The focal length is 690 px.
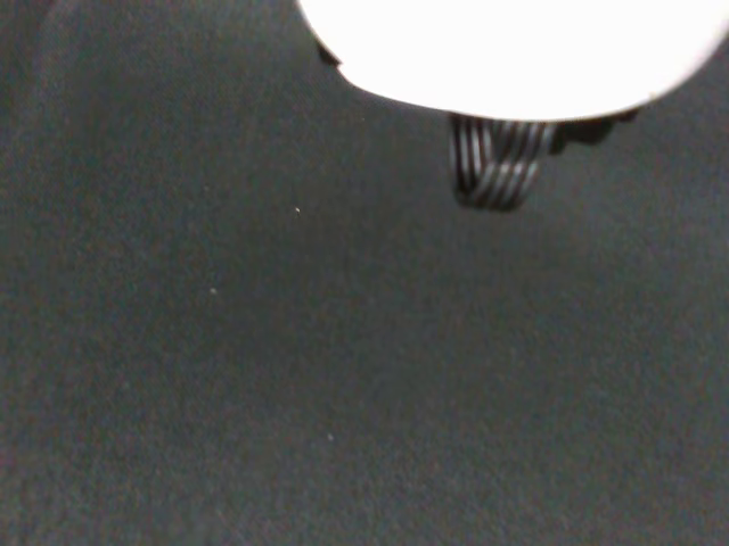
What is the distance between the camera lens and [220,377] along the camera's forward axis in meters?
0.17

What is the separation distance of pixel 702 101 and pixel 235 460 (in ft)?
0.48

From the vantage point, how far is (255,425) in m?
0.17

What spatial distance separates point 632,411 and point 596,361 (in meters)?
0.01

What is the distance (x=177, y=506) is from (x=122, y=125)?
0.09 m

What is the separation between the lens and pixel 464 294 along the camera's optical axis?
0.564ft

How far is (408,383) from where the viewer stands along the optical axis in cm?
16.9

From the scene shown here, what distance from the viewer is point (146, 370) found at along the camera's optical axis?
16.7 centimetres

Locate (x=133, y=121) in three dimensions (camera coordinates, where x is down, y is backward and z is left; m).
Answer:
(-0.038, -0.174, 0.058)

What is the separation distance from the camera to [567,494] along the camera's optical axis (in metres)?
0.17

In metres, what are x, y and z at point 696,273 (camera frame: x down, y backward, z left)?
(0.000, -0.174, -0.082)

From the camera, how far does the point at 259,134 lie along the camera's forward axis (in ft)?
0.57

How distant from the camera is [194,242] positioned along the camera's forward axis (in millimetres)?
171

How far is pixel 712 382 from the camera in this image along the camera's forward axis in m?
0.17

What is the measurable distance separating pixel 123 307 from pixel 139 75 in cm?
5.8

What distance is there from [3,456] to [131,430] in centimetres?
3.0

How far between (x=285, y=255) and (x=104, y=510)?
0.07 metres

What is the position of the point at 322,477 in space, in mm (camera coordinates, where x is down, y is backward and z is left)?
(48, -165, 11)
